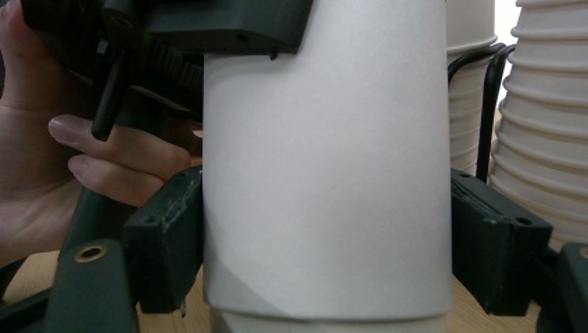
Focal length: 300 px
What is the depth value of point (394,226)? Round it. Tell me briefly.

The range from the camera to point (394,226) is 6cm.

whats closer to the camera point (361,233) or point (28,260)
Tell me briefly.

For point (361,233) versus point (28,260), closer to the camera is point (361,233).

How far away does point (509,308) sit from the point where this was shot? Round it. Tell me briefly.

The depth of point (509,308) is 7cm.

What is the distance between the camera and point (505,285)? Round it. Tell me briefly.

From where the picture was taken, point (505,285) is about 7cm away.

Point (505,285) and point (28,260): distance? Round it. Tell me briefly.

A string stretched from point (505,285) to point (28,260) would measure 37cm.

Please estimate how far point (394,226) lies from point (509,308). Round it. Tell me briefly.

The 3D distance between point (394,226) and point (509,308) comes to 4cm.

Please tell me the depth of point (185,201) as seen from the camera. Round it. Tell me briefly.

Point (185,201) is at a depth of 7cm.

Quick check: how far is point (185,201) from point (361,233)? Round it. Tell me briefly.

The vector from point (185,201) to point (361,233) has a length of 4cm.

